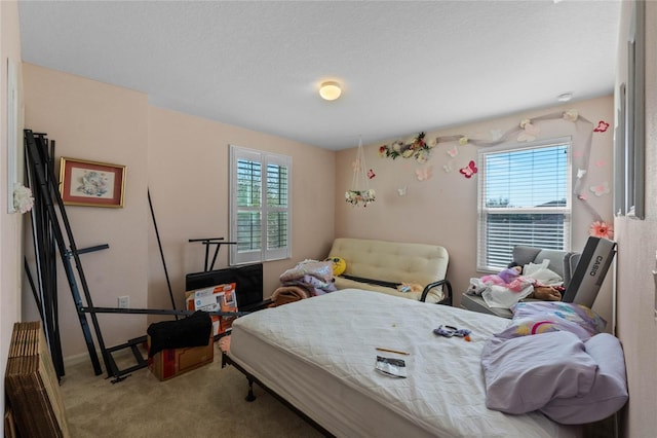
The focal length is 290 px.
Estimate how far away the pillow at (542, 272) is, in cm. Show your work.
Endpoints: (522, 276), (561, 276)
Real span ≈ 36.7 cm
Span in the image = 561 − 522 = 39 px
Distance = focal length × real span / span in the image = 290 × 36.7 / 39 = 272.9 cm
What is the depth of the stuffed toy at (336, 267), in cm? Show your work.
Endpoints: (326, 260), (345, 260)
Real span ≈ 27.8 cm
Span in the image = 345 − 326 = 19 px
Distance = focal length × real span / span in the image = 290 × 27.8 / 19 = 424.3 cm
